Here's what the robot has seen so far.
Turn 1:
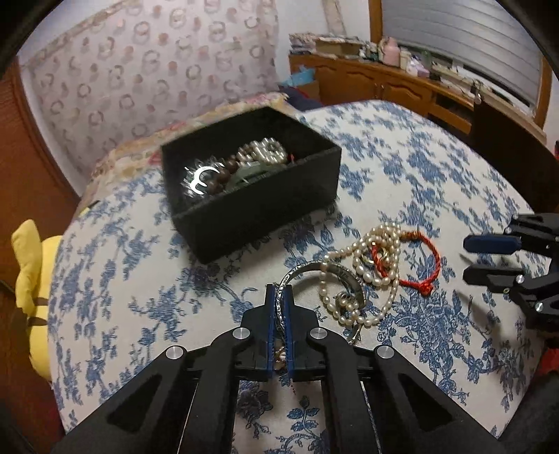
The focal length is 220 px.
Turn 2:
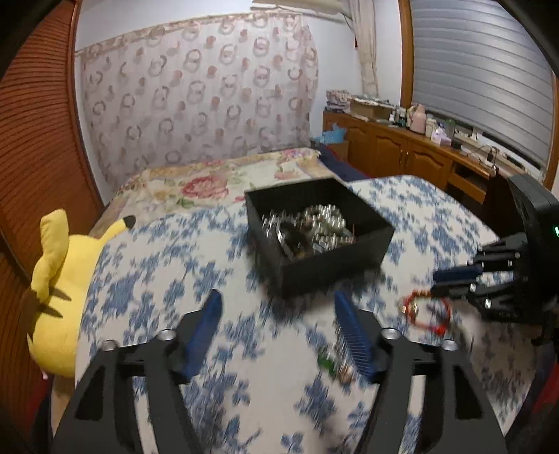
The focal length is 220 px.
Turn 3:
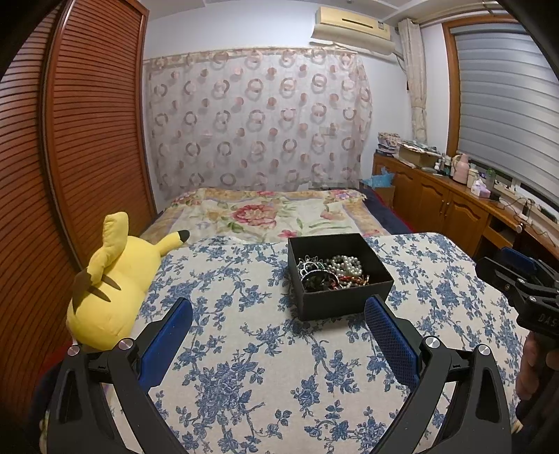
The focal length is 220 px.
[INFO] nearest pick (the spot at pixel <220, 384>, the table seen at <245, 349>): the spot at pixel <220, 384>
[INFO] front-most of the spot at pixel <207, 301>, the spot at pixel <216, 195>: the spot at pixel <207, 301>
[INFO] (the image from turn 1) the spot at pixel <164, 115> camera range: 1512 mm
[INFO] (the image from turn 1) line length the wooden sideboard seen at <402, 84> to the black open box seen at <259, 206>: 1428 mm
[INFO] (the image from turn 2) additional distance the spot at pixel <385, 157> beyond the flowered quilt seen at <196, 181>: 356 mm
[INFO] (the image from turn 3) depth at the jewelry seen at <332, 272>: 321 mm
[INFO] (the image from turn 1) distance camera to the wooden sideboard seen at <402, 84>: 906 mm
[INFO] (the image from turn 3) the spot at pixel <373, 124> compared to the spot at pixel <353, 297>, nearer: the spot at pixel <353, 297>
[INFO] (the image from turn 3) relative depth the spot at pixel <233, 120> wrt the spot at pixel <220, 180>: -284 mm
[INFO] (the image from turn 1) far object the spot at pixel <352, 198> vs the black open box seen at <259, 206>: the spot at pixel <352, 198>
